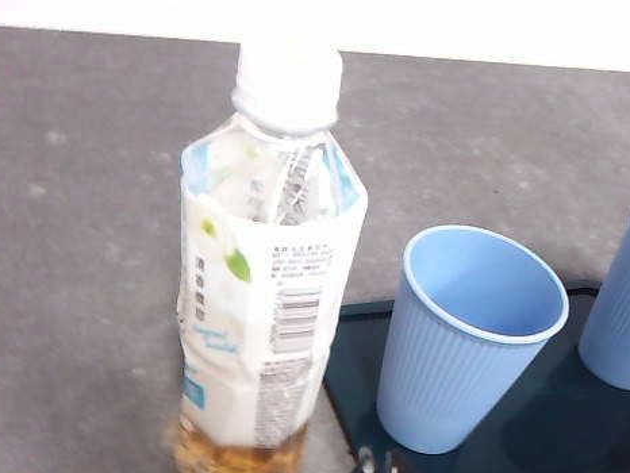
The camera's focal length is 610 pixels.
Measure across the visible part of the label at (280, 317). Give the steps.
Physical size ≈ 5.9 cm
Endpoints: (179, 312), (337, 321)
Apparent size = √((337 - 179)² + (321 - 312)²) = 158 px
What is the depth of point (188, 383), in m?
0.24
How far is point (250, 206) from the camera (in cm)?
19.5
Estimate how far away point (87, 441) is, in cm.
30.8
